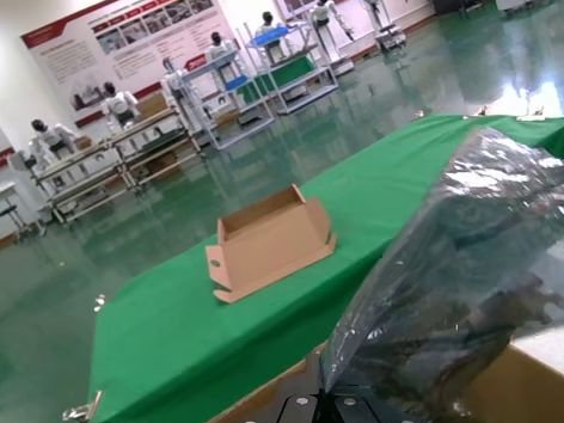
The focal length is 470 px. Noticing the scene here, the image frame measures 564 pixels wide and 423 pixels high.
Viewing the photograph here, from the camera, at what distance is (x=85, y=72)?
24.832ft

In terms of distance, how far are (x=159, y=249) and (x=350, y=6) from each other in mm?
6244

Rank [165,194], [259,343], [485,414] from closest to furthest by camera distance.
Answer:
[485,414], [259,343], [165,194]

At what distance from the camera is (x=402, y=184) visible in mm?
1138

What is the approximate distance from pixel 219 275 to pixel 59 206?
21.982 feet

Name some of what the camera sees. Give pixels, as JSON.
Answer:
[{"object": "bag", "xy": [498, 249]}]

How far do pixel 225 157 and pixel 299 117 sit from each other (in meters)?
1.196

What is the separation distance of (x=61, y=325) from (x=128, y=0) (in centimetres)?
594.2

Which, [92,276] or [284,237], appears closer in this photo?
[284,237]

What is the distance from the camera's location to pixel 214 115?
24.626 ft

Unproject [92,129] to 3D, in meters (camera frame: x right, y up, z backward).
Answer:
(-3.109, 1.349, -7.792)

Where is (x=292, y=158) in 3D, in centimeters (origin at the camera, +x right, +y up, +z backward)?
(11.1, 56.0, -492.9)

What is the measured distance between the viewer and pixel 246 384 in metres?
0.882

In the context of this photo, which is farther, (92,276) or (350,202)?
(92,276)

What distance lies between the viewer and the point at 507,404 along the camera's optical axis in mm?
382

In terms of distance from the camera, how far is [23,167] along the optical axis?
23.092ft

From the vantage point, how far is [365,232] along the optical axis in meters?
1.004

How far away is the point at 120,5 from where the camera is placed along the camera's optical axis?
7.569 meters
